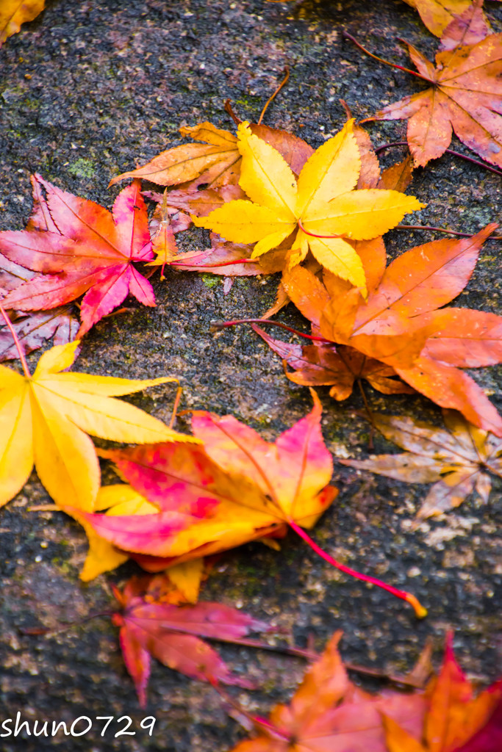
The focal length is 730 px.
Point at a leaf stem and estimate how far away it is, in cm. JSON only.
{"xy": [359, 575], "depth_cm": 16.5}
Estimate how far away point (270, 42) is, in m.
0.27
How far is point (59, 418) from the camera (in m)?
0.18
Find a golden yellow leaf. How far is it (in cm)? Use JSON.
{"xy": [309, 204], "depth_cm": 20.8}
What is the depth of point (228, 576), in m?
0.17
